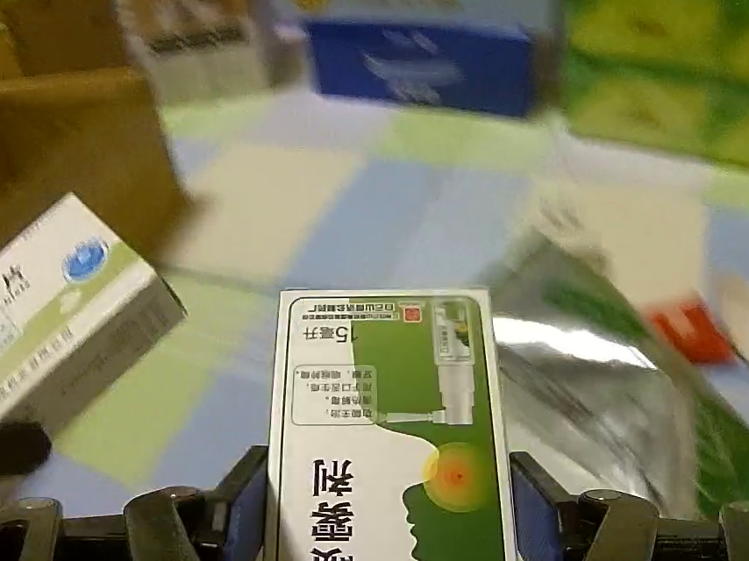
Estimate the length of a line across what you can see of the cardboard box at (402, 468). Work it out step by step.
Physical size ≈ 4.8 cm
Opposite edges: (268, 469), (508, 468)
Size in pixels = √((508 − 268)² + (469 − 468)²) = 240 px
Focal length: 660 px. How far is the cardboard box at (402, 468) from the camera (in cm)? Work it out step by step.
Distance = focal length × physical size / size in pixels = 660 × 4.8 / 240 = 13.2 cm
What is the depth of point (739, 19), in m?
0.421
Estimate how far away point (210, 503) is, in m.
0.103
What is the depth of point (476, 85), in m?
0.580
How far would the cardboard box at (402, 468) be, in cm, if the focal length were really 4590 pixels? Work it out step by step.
Distance = focal length × physical size / size in pixels = 4590 × 4.8 / 240 = 91.8 cm
